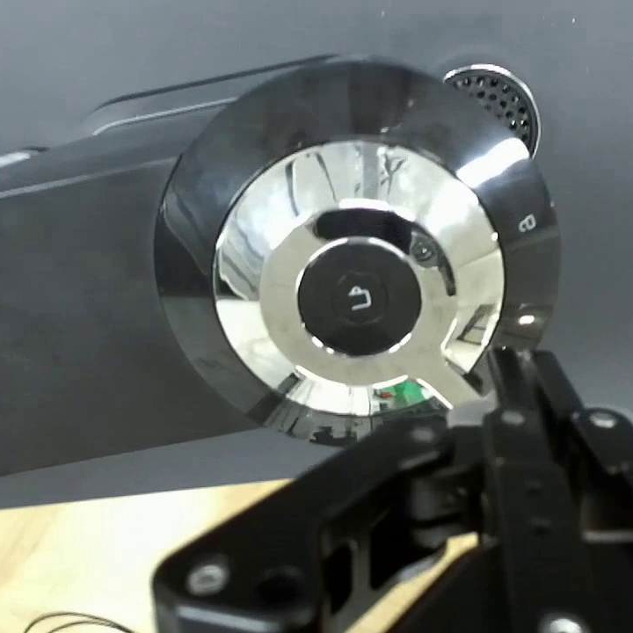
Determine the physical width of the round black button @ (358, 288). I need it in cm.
3.9 centimeters

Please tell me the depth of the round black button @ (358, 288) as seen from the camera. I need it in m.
0.206 meters

